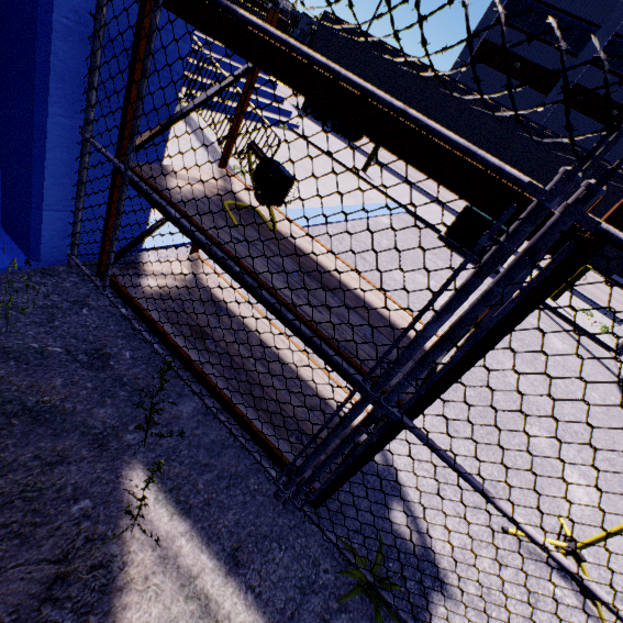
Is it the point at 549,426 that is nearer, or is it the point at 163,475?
the point at 163,475

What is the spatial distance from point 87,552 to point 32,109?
2507mm

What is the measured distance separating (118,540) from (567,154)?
16.0 metres

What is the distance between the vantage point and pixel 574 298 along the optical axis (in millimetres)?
12132

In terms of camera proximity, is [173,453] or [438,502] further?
[438,502]

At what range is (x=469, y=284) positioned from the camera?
133cm

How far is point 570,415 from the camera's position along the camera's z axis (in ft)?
17.4

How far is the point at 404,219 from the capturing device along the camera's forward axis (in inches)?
398

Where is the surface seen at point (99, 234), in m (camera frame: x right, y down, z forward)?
(-1.83, -0.66, 2.94)

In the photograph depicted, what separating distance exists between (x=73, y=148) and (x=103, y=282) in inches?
37.2

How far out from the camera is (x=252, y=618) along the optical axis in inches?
68.5

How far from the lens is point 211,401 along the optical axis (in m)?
2.56

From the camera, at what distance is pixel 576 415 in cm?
541

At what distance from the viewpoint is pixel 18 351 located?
7.04 feet

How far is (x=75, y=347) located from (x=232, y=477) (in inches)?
54.7

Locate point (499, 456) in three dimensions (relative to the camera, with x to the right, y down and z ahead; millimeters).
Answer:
(1937, 1500, 3735)

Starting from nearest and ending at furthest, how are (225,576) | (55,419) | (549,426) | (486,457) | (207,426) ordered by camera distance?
(225,576)
(55,419)
(207,426)
(486,457)
(549,426)

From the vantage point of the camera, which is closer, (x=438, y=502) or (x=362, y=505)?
(x=362, y=505)

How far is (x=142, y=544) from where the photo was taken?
174 cm

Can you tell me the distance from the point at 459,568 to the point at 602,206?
14365 mm

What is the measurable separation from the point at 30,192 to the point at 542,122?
3647 centimetres

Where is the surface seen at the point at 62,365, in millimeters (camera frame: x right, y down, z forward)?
(-1624, 349, 2216)

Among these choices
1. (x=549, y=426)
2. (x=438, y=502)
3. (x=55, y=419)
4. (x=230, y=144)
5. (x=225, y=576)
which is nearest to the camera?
(x=225, y=576)
